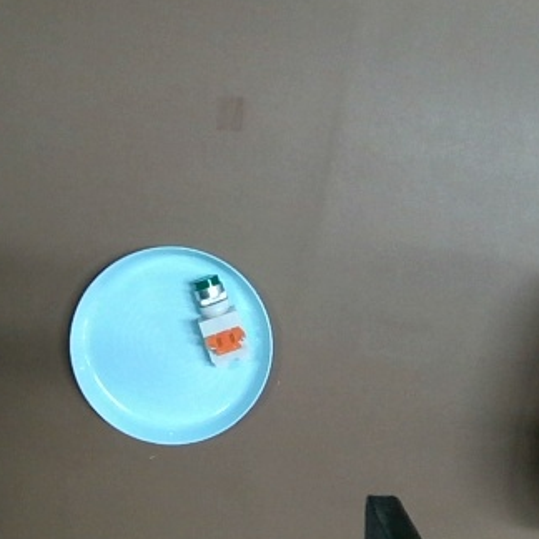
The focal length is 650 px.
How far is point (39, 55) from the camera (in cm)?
56.7
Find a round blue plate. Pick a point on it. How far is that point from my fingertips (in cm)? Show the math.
Where the fingertips would meet: pixel (182, 511), depth ≈ 16.4 cm
Round blue plate: pixel (143, 370), depth ≈ 60.0 cm
Forward = object depth − fingertip depth = 60.0 − 16.4 = 43.6 cm
Right of the fingertips ≈ -6.3 cm
Down from the fingertips ≈ 3.3 cm
Total distance = √(forward² + right² + down²) = √(43.6² + (-6.3)² + 3.3²) = 44.2 cm
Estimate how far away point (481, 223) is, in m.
0.586
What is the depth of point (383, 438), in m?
0.611
